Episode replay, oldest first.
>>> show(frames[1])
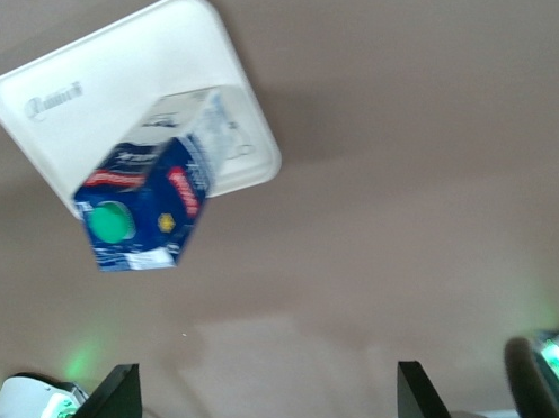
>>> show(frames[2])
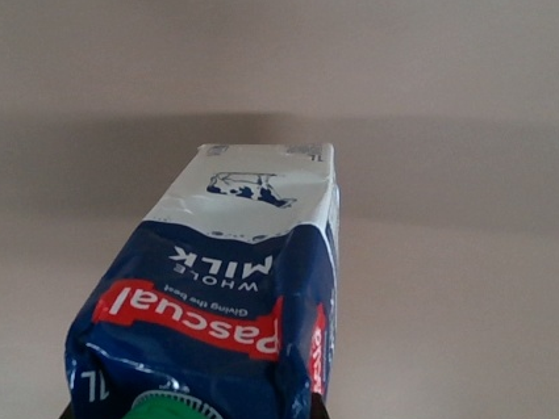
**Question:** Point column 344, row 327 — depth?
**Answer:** around 453mm

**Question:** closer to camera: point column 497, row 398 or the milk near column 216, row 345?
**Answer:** the milk near column 216, row 345

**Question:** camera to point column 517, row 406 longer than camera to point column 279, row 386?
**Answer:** yes

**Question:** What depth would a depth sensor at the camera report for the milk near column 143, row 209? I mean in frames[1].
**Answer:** around 330mm

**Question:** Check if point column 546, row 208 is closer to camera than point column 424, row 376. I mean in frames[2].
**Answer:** yes

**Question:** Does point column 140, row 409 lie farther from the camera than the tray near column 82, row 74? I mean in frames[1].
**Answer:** no

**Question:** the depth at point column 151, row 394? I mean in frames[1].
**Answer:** around 866mm

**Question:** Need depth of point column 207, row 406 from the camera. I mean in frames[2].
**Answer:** around 111mm

